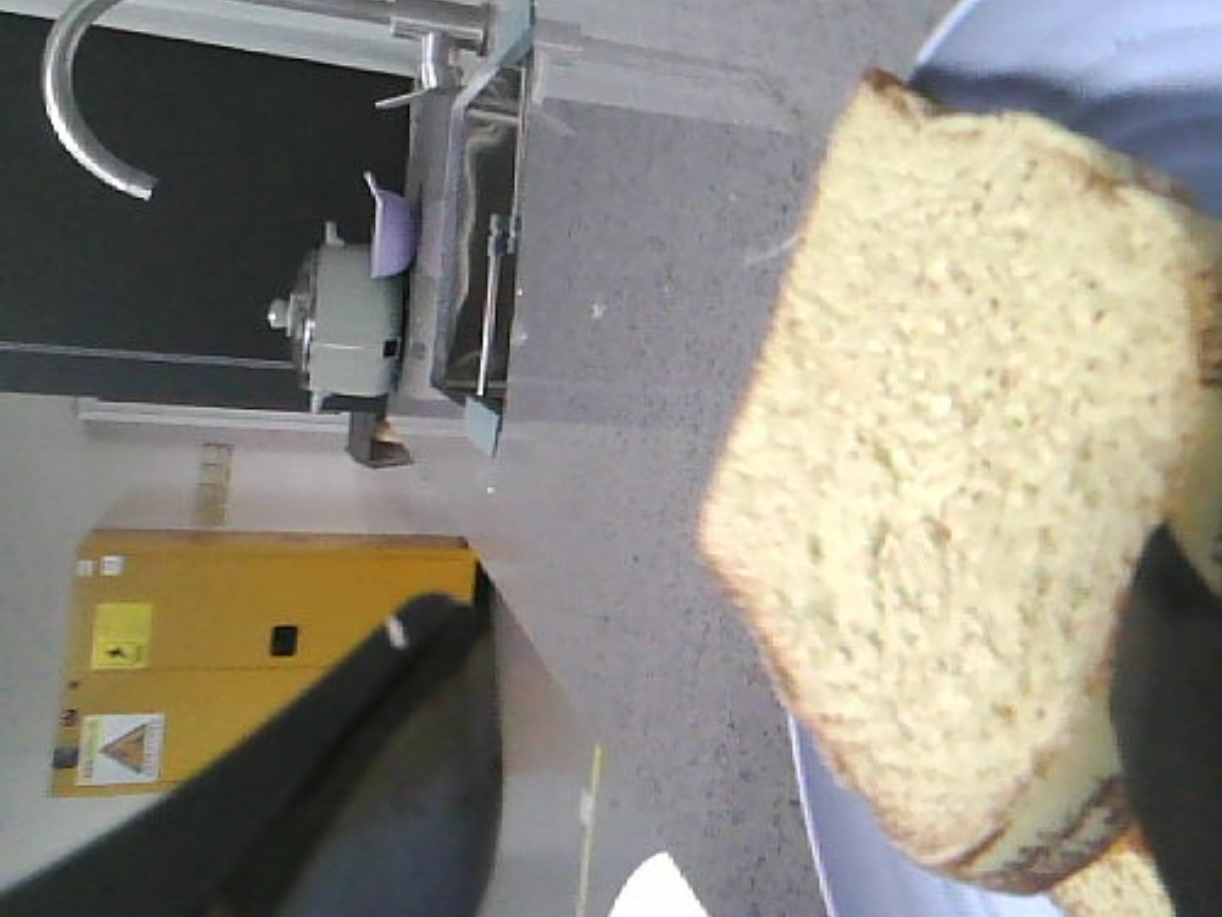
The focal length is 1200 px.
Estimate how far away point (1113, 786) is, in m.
0.154
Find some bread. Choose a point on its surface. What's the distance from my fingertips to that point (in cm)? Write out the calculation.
Where the fingertips would meet: at (803, 674), depth ~ 11.7 cm
Bread: at (1028, 359), depth ~ 18.3 cm
Forward = object depth - fingertip depth = 18.3 - 11.7 = 6.6 cm
Right of the fingertips ~ 3.6 cm
Down from the fingertips ~ -3.0 cm
Straight-line distance = sqrt(forward**2 + right**2 + down**2) = sqrt(6.6**2 + 3.6**2 + (-3.0)**2) = 8.1 cm
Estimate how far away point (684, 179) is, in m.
0.508
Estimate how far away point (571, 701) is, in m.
0.602
